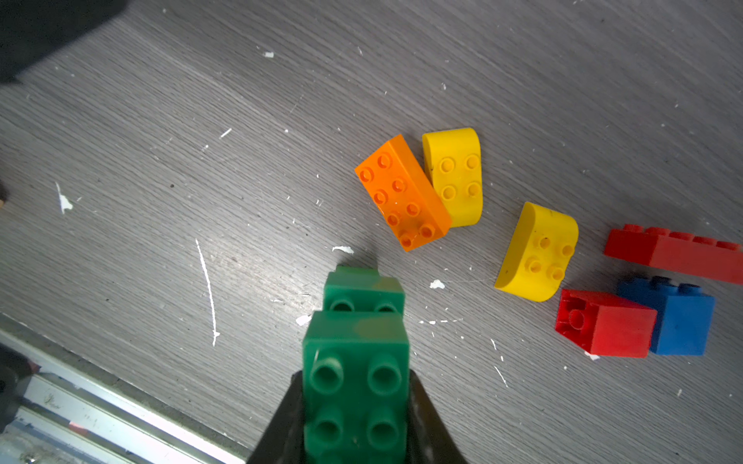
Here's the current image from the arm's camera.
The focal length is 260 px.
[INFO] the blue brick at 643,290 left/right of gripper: Right
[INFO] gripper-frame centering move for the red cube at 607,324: Right 16.0 centimeters, down 3.6 centimeters
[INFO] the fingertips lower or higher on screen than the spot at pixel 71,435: Higher
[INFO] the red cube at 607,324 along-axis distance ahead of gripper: 6.5 centimeters
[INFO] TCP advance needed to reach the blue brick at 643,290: 8.3 centimeters
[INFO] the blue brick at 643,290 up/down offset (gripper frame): Down 2.4 centimeters
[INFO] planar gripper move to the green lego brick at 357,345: Left 0.1 centimeters, up 2.6 centimeters
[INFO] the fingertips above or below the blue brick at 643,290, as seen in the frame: Below
